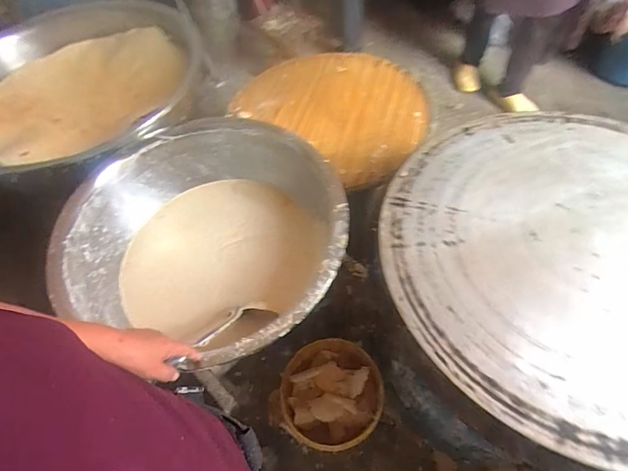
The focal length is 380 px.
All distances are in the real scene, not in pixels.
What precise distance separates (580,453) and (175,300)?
0.721m

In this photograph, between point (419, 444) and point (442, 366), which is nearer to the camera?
point (442, 366)

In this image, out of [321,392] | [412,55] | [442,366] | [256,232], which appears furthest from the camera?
[412,55]

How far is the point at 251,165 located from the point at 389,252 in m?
0.462

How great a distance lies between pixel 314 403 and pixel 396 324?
0.428 m

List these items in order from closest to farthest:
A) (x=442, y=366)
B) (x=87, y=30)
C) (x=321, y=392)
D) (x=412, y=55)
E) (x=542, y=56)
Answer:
(x=442, y=366), (x=321, y=392), (x=87, y=30), (x=542, y=56), (x=412, y=55)

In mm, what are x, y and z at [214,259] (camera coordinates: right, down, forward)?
(-223, 54, 863)

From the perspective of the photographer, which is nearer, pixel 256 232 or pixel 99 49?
pixel 256 232

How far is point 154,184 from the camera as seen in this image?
3.034 ft

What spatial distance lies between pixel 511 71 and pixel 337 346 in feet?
4.871

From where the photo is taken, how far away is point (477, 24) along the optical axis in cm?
176.1

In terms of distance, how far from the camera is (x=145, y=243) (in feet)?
2.939

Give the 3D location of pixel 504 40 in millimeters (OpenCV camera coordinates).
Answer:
(890, -911, 1789)

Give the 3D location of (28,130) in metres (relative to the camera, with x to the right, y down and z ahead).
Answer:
(-0.758, -0.277, 1.016)

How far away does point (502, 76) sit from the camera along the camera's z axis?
1.766 metres

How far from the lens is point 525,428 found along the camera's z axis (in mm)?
478

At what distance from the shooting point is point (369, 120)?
1.068 metres

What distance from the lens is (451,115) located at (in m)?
1.842

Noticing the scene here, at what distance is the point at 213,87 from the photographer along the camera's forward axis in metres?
2.048

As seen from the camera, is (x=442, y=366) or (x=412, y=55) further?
(x=412, y=55)

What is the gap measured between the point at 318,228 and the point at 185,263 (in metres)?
0.308

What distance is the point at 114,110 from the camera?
3.281 feet

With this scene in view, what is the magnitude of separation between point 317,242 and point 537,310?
44.0 cm
